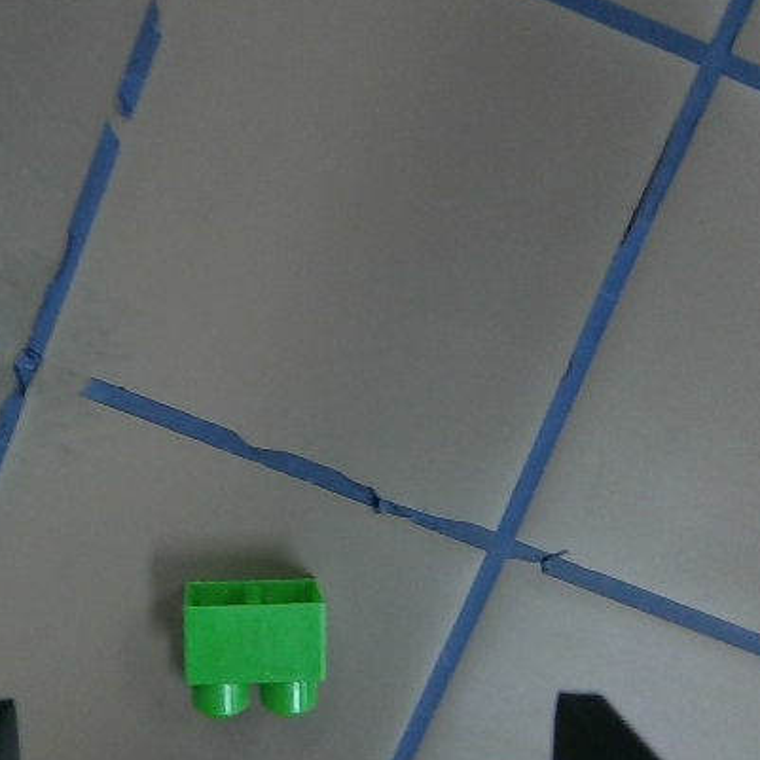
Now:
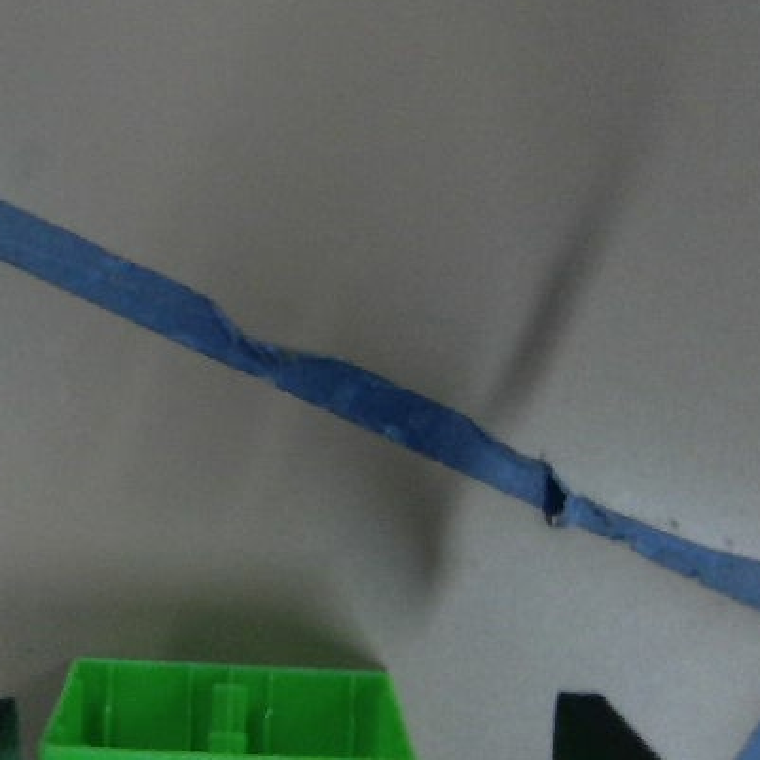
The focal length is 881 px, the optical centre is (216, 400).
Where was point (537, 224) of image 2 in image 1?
[359, 397]
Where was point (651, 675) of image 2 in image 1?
[423, 572]
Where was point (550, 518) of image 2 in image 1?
[375, 509]
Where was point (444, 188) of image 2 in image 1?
[322, 386]
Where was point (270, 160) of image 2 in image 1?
[255, 379]
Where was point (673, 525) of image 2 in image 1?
[425, 510]
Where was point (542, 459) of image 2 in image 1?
[370, 487]
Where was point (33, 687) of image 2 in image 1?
[171, 595]
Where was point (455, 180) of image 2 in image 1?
[326, 383]
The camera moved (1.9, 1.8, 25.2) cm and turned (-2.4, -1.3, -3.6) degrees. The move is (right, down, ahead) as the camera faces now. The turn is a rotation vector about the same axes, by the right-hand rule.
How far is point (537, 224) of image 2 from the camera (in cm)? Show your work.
Same point in image 1: (359, 397)
Lens distortion: small
Without the rotation = (359, 397) rotated by (2.4, 1.3, 3.6) degrees = (381, 370)
Shift in x = 381 - 537 = -156 px
Pixels from centre = 381 - 216 = 165 px
Depth = (focal length × move right - pixels from centre × move ahead) / shift = (881 × 1.9 - 165 × 25.2) / (-156) = (1673.9 - 4158) / (-156) = -2484.1 / (-156) = 15.9 cm
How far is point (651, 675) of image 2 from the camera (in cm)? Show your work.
Same point in image 1: (423, 572)
Lens distortion: small
Without the rotation = (423, 572) rotated by (2.4, 1.3, 3.6) degrees = (432, 548)
Shift in x = 432 - 651 = -219 px
Pixels from centre = 432 - 216 = 216 px
Depth = (focal length × move right - pixels from centre × move ahead) / shift = (881 × 1.9 - 216 × 25.2) / (-219) = (1673.9 - 5443.2) / (-219) = -3769.3 / (-219) = 17.2 cm
